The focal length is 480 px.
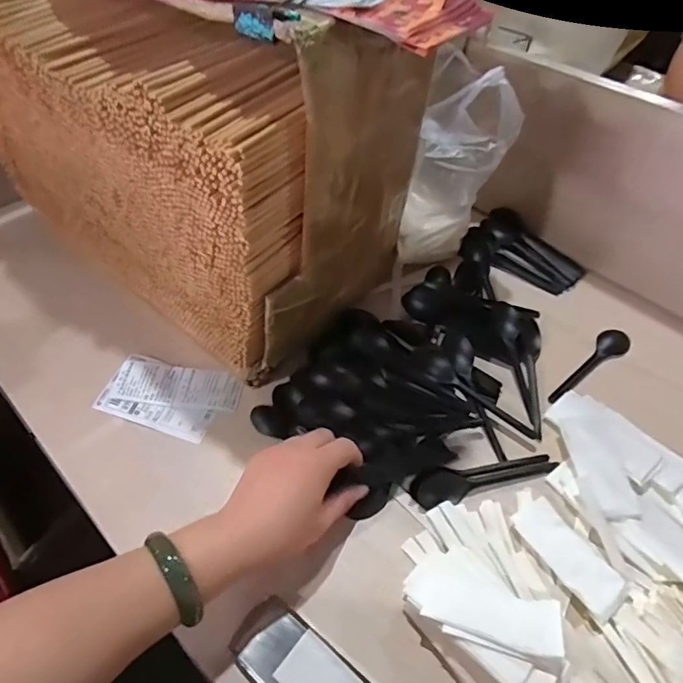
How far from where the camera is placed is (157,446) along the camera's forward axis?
0.47 meters

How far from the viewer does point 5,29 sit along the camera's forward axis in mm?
439

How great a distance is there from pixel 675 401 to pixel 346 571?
1.247ft

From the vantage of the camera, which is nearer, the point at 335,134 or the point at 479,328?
the point at 335,134

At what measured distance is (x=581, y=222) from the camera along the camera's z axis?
24.09 inches

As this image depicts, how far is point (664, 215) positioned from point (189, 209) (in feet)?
1.68

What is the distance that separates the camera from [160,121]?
35.7cm

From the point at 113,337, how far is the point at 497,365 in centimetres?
44.6

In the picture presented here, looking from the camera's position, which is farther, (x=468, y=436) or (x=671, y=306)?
(x=671, y=306)

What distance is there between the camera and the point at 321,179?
39.3 centimetres

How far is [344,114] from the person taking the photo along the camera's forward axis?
14.51 inches

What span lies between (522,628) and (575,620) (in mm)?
61

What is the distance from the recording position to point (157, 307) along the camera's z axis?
0.54m

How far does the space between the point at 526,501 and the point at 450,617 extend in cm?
13.6

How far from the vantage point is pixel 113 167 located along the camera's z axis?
1.414 ft

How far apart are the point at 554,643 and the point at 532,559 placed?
0.247ft

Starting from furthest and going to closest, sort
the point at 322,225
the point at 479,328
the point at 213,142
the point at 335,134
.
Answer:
the point at 479,328 > the point at 322,225 > the point at 335,134 > the point at 213,142

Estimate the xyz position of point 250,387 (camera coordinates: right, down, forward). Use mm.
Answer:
(-99, 50, 515)

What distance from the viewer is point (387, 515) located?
0.44 metres

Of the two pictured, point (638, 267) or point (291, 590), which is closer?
point (291, 590)

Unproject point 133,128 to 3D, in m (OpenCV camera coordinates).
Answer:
(-0.169, -0.173, 0.384)

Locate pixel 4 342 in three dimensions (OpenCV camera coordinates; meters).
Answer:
(-0.393, 0.001, 0.537)

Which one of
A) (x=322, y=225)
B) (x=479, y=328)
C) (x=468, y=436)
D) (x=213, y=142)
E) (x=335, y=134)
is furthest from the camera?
(x=479, y=328)
